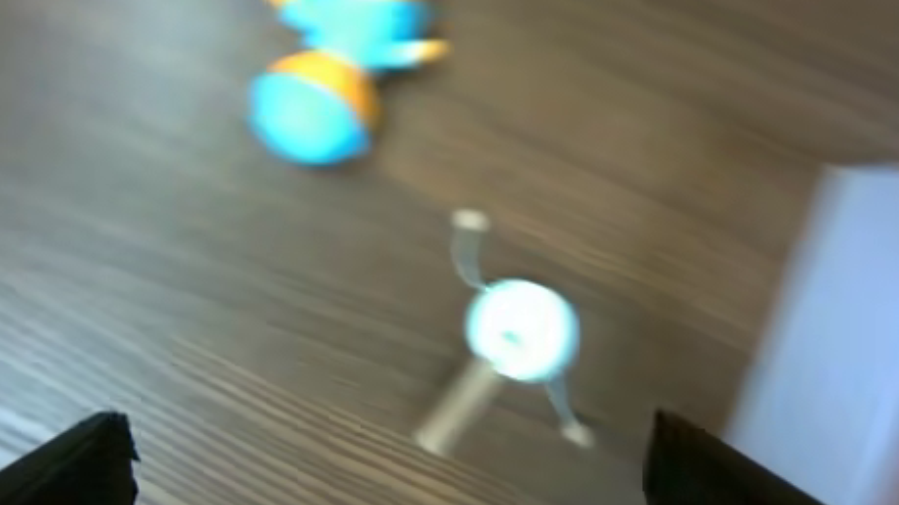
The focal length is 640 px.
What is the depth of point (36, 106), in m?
0.319
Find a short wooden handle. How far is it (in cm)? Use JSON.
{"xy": [476, 384], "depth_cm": 32.3}
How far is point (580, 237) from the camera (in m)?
0.333
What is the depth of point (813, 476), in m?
0.266
